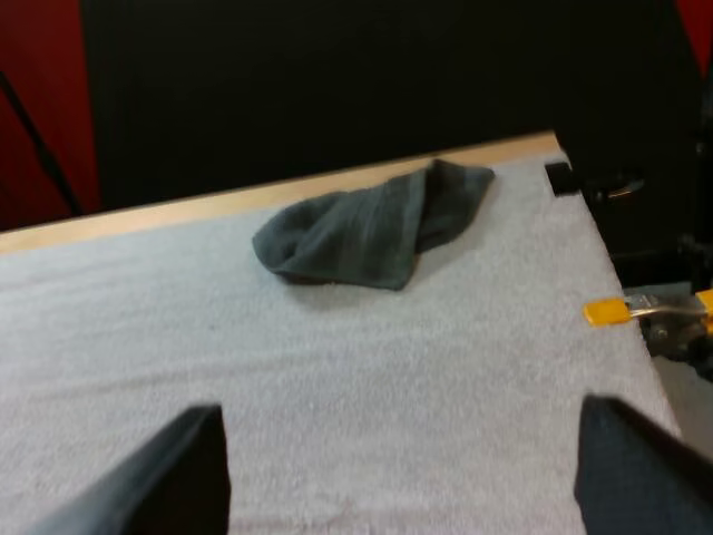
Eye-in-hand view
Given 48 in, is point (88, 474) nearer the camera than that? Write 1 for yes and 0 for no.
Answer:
1
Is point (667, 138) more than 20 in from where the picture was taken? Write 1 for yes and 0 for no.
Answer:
1
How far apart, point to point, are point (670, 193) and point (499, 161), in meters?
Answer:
About 0.624 m.
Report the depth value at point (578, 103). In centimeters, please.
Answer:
About 121.7 cm.
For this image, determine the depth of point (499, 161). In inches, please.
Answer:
32.5 in or so.
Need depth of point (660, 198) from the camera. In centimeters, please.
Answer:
It's roughly 130.3 cm from the lens.
